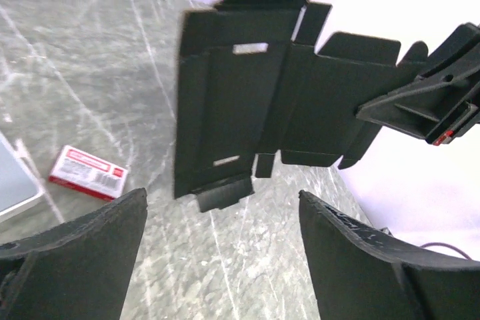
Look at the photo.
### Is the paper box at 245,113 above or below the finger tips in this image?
above

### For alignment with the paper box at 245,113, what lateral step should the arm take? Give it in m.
0.015 m to the right

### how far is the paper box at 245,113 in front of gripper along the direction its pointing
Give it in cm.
approximately 11.2 cm

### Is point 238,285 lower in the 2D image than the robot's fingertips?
yes

